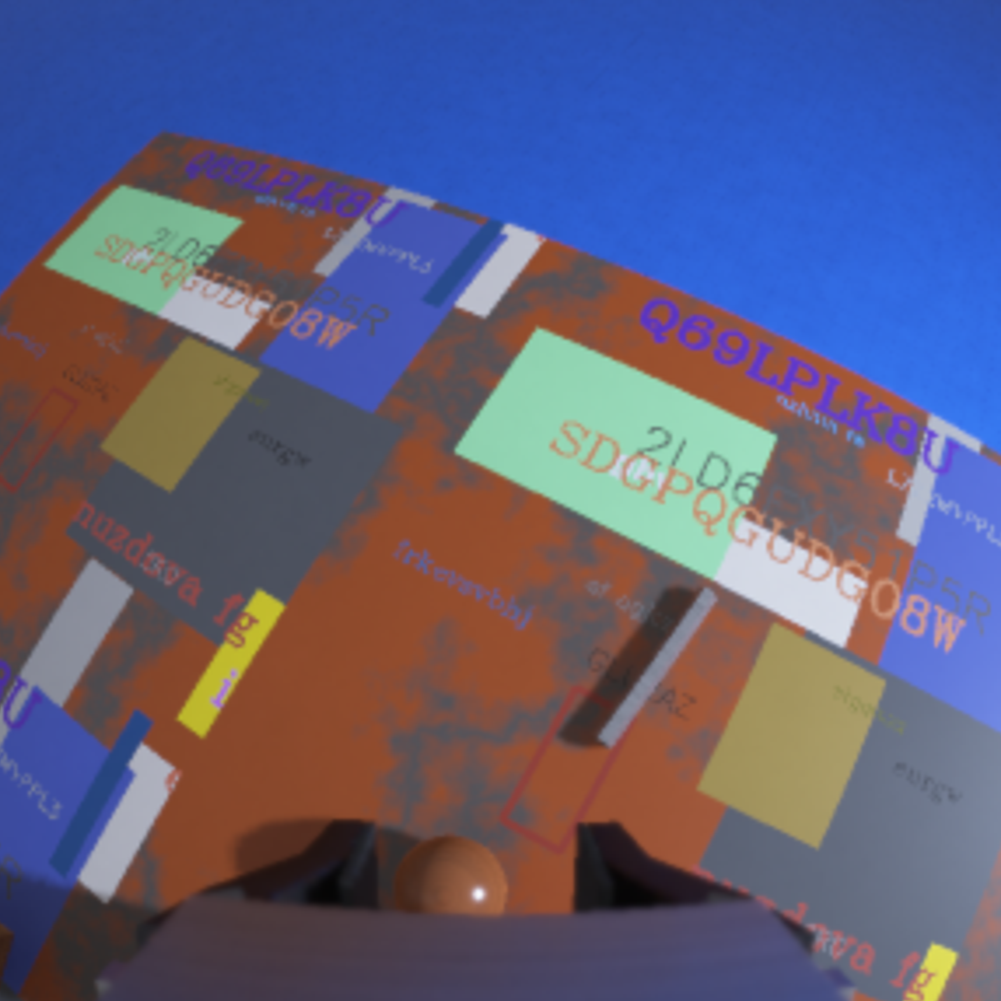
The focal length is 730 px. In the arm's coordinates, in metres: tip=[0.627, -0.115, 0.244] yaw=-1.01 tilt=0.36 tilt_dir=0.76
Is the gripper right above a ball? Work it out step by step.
Ball: at (449, 880)
Where the gripper would land: (506, 847)
Offset right in the image ≈ -0.018 m
Offset up in the image ≈ -0.009 m
Image right, in the arm's axes = (cos(yaw), sin(yaw)) = (cos(-1.01), sin(-1.01)) = (0.532, -0.847)
Image up, in the arm's axes = (-sin(yaw), cos(yaw)) = (0.847, 0.532)
Move = offset right * image right + offset up * image up = -0.018 * (0.532, -0.847) + (-0.009) * (0.847, 0.532) = (-0.017, 0.010) m
Goal = tip + move = (0.627, -0.115) + (-0.017, 0.010) = (0.610, -0.105) m
Length of the move = sqrt((-0.017)^2 + 0.010^2) = 0.01972 m
Lined up (within 0.02 m)? 0.01972 < 0.02, so yes
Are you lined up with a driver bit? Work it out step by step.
Driver bit: at (656, 670)
Where the gripper would land: (506, 847)
Offset right in the image ≈ 0.057 m
Offset up in the image ≈ 0.067 m
Image right, in the arm's axes = (cos(yaw), sin(yaw)) = (cos(-1.01), sin(-1.01)) = (0.532, -0.847)
Image up, in the arm's axes = (-sin(yaw), cos(yaw)) = (0.847, 0.532)
Move = offset right * image right + offset up * image up = 0.057 * (0.532, -0.847) + 0.067 * (0.847, 0.532) = (0.087, -0.013) m
Goal = tip + move = (0.627, -0.115) + (0.087, -0.013) = (0.714, -0.128) m
Length of the move = sqrt(0.087^2 + (-0.013)^2) = 0.088 m
Lined up (within 0.02 m)? 0.088 >= 0.02, so no
